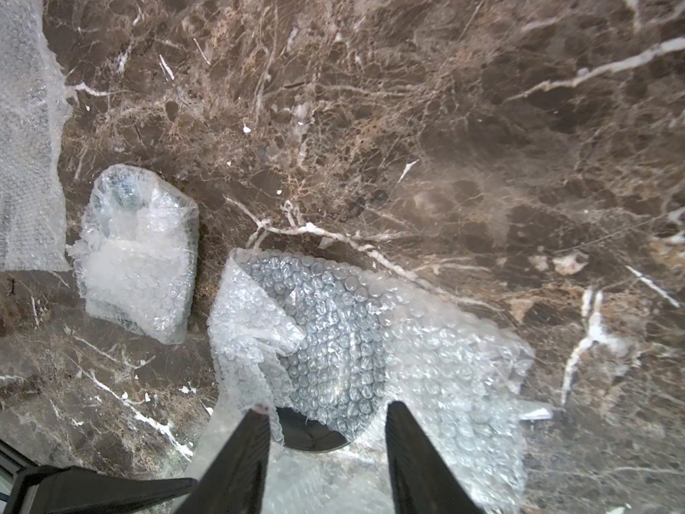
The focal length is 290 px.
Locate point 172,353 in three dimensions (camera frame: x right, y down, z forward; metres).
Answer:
(-0.180, 0.095, 0.294)

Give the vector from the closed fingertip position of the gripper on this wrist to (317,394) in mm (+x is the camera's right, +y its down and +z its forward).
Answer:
(-16, 50, 131)

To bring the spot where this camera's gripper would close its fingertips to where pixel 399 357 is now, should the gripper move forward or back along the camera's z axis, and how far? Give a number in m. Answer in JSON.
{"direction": "forward", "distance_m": 0.092}

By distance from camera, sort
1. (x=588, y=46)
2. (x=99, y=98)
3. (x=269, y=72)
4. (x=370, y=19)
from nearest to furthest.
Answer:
(x=588, y=46)
(x=370, y=19)
(x=269, y=72)
(x=99, y=98)

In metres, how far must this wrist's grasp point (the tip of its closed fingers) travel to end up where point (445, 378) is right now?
0.10

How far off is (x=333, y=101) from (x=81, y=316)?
0.38 metres

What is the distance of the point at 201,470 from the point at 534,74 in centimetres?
42.0

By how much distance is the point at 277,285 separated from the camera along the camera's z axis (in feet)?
0.73

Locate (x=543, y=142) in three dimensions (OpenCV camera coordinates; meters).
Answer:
(0.118, -0.063, 0.176)

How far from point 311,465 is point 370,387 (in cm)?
10.8

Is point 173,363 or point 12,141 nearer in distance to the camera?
point 173,363

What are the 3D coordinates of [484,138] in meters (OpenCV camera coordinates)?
(0.088, -0.069, 0.185)

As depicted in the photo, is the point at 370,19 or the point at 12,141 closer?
the point at 370,19

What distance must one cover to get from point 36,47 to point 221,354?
1.290 ft

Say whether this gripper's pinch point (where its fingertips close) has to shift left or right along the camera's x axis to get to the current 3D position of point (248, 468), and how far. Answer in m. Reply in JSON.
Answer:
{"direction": "left", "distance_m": 0.019}

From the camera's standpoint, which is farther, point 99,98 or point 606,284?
point 99,98

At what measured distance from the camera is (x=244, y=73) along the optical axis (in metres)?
0.23

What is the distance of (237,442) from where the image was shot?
0.07m

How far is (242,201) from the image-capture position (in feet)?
0.81

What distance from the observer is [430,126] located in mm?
193

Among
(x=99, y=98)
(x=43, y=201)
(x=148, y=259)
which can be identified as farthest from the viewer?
(x=43, y=201)

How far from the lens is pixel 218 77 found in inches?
9.35

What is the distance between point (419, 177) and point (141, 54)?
0.28 m

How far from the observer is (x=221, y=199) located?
25.2cm

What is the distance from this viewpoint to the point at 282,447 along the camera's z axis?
0.847 ft

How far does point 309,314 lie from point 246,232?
9.0cm

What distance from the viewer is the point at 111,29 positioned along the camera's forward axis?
10.57 inches
